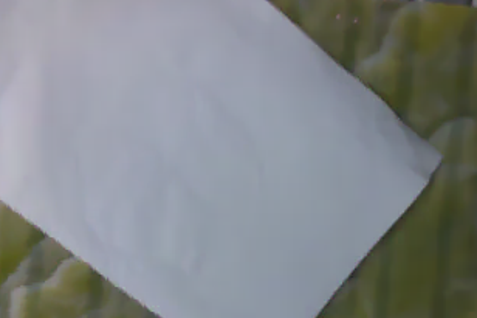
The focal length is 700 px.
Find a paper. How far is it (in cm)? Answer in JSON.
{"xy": [140, 106], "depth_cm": 45.9}
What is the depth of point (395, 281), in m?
0.485
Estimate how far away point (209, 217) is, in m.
0.471
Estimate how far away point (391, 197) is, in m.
0.476
